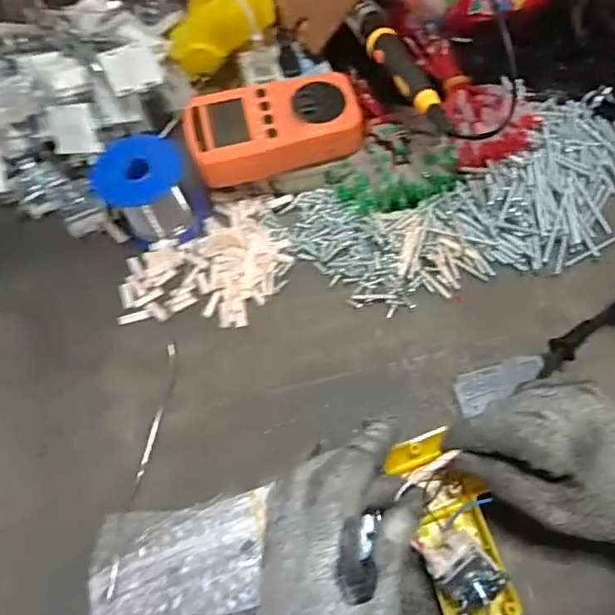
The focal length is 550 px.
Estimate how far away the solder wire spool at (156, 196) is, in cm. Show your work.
Edge pixels: (92, 189), (205, 189)
Real size ≈ 8.6 cm
Size in pixels = 205 − 92 = 113 px
Depth = focal length × real size / size in pixels = 550 × 8.6 / 113 = 41.9 cm
